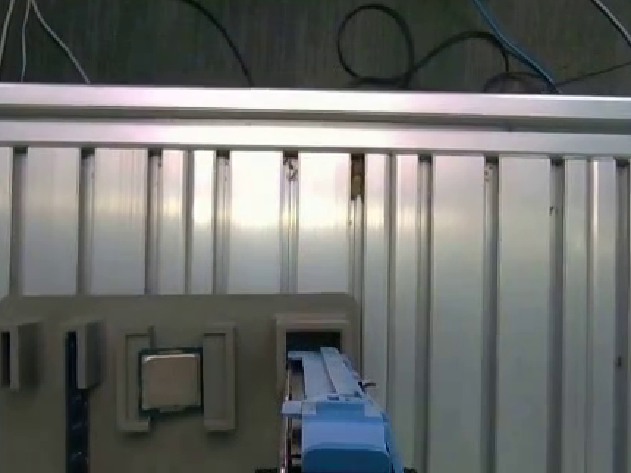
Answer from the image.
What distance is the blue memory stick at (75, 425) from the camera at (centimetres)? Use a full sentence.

Along the camera's viewing axis, the blue memory stick at (75, 425) is 30 centimetres out.

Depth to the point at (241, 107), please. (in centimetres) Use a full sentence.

Looking through the camera, the point at (241, 107) is about 35 centimetres away.

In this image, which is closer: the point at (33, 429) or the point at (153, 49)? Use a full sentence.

In this photo, of the point at (33, 429) and the point at (153, 49), the one closer to the camera is the point at (33, 429).

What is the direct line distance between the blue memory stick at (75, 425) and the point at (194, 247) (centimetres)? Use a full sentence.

The point at (194, 247) lies at a distance from the blue memory stick at (75, 425) of about 12 centimetres.

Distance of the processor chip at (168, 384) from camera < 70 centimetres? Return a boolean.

true

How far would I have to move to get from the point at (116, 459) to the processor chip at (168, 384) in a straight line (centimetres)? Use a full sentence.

Going straight from the point at (116, 459) to the processor chip at (168, 384) covers 5 centimetres.

